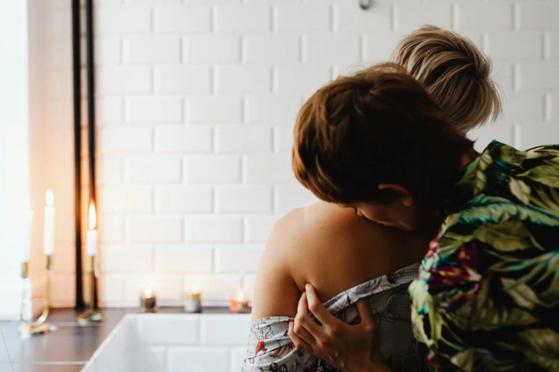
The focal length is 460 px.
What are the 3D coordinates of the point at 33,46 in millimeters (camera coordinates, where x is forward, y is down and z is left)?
(1571, -470, 829)

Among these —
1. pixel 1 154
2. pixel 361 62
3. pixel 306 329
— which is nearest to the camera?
pixel 306 329

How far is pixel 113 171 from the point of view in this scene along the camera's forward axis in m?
1.68

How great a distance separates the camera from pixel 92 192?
165 centimetres

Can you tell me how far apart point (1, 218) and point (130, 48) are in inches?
33.3

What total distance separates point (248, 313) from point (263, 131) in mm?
648

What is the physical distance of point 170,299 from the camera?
5.61ft

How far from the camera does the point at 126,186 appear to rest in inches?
66.5

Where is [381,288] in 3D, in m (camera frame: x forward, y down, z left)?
(0.73, 0.16, -0.16)

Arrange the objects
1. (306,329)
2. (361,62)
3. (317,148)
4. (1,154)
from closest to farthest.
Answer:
(317,148), (306,329), (1,154), (361,62)

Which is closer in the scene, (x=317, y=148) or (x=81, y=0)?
(x=317, y=148)

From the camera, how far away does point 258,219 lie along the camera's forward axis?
168cm

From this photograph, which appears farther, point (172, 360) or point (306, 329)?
point (172, 360)

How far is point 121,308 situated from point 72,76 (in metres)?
0.86

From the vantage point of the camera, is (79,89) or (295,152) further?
(79,89)

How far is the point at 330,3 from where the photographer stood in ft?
5.29

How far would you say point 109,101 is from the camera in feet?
5.49

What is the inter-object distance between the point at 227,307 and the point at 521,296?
52.3 inches

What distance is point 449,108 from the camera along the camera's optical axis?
2.98ft

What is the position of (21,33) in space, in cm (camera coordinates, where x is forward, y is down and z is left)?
(142, -46, 79)

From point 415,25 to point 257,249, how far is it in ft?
3.18

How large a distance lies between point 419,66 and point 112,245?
1.27 meters

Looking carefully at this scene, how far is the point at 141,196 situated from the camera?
1.69 m
